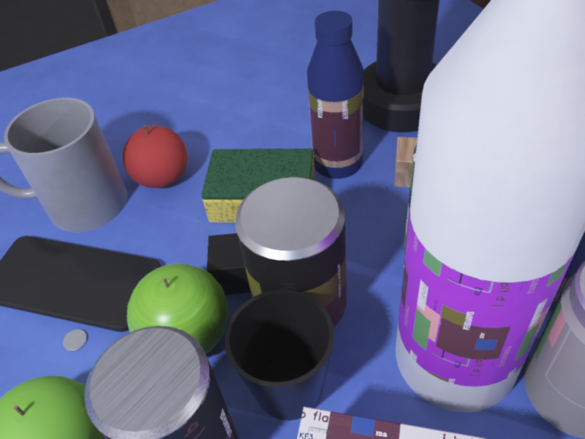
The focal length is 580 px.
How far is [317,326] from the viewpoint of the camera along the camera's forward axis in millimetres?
390

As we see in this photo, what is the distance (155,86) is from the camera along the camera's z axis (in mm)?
686

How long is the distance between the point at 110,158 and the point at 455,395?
35.3 cm

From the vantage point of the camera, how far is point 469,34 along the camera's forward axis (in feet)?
0.78

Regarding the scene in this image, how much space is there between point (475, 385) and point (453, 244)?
0.14 metres

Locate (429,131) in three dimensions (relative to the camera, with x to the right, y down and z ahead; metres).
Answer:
(0.060, -0.039, 0.255)

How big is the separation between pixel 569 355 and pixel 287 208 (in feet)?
0.63

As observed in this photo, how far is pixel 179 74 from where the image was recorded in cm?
69.8

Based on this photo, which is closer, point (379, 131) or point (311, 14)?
point (379, 131)

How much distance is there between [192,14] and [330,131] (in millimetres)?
381

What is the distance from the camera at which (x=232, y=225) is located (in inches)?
20.93

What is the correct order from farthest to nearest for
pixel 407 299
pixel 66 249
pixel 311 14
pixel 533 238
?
pixel 311 14, pixel 66 249, pixel 407 299, pixel 533 238

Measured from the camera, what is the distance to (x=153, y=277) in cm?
41.7

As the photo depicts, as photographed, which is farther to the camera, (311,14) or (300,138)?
(311,14)

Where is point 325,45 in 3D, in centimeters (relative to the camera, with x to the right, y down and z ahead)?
(2.7, -14.0, 46.7)

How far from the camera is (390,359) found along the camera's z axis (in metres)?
0.43

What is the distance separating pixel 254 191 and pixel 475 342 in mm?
174

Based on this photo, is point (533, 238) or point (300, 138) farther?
point (300, 138)

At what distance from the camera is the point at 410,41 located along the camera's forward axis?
53.6cm

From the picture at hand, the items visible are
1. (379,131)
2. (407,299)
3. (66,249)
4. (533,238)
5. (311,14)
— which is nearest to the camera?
(533,238)

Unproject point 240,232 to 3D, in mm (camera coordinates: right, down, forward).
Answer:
(-34, 8, 382)

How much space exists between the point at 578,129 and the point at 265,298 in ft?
0.75

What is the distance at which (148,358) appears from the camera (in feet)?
1.02
